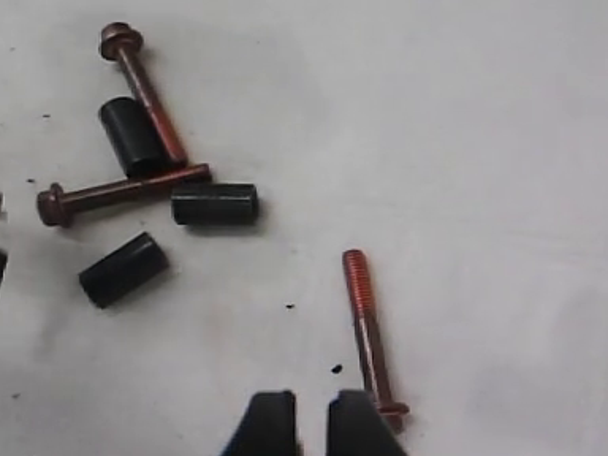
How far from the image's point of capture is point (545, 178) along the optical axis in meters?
0.33

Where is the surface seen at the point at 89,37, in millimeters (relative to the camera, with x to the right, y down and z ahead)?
(-104, -92, 379)

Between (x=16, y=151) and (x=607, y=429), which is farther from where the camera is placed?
(x=16, y=151)

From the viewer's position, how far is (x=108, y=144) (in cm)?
35.8

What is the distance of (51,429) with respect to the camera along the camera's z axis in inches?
12.52

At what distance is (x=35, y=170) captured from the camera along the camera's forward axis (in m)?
0.36

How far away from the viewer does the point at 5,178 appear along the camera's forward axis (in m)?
0.36

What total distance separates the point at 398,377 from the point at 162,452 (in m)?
0.10

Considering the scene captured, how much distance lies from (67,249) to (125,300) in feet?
0.12

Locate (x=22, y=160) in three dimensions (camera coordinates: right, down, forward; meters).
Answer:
(-0.130, -0.031, 0.361)

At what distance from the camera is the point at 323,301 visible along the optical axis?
0.32m

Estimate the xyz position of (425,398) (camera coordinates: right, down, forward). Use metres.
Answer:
(0.047, 0.067, 0.302)

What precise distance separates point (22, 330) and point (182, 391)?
7.7 cm

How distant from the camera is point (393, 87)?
349 mm

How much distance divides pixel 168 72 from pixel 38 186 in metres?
0.08

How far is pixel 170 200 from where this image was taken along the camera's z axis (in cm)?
34.5

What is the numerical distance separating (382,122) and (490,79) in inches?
2.00

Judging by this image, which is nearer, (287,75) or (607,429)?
(607,429)

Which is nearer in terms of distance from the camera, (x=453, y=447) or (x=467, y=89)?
(x=453, y=447)

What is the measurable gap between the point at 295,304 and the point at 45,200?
0.12m

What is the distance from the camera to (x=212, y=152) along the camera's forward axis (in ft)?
1.15
